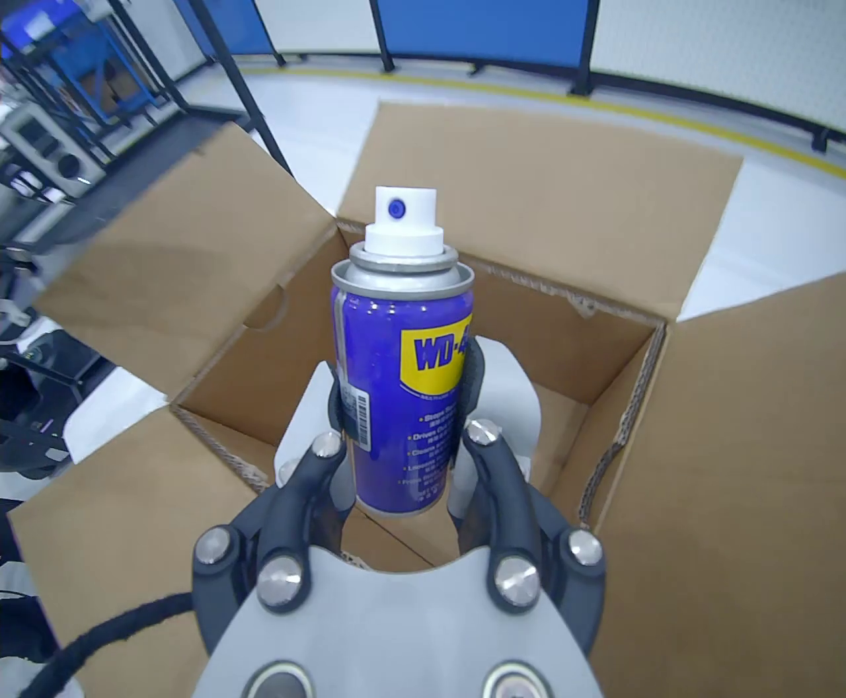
Q1. Exceeds 27 mm in width: the blue spray can?
1. No
2. Yes
A1. 2

Q2. Need to know the nearer one: the metal rod at (233, 78) or the box at (697, 435).
1. the box
2. the metal rod
A2. 1

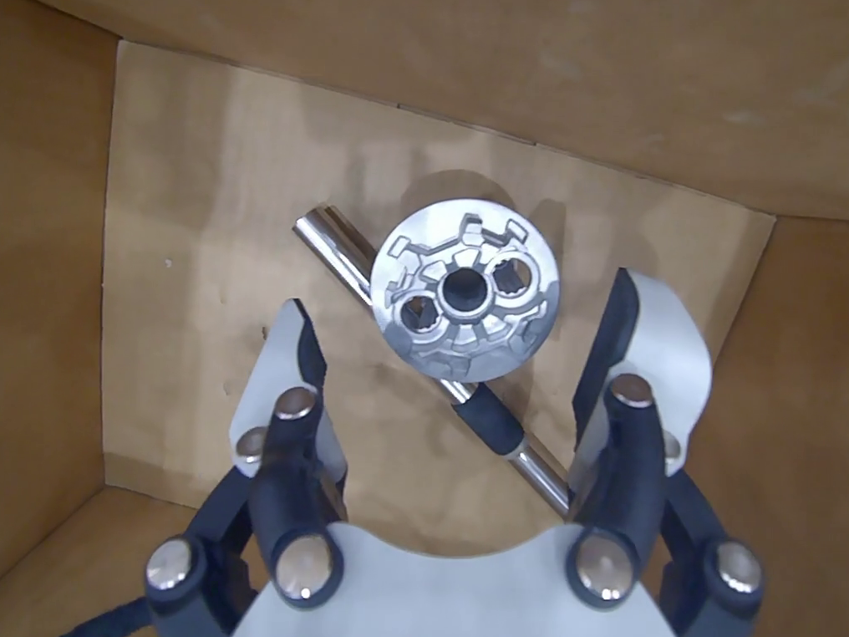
Q3. Exceeds 30 mm in width: the silver metal disc at (465, 281)?
1. No
2. Yes
A3. 2

Q4. Need to know the nearer one: the silver metal disc at (465, 281) or the metal rod at (346, 253).
1. the metal rod
2. the silver metal disc
A4. 2

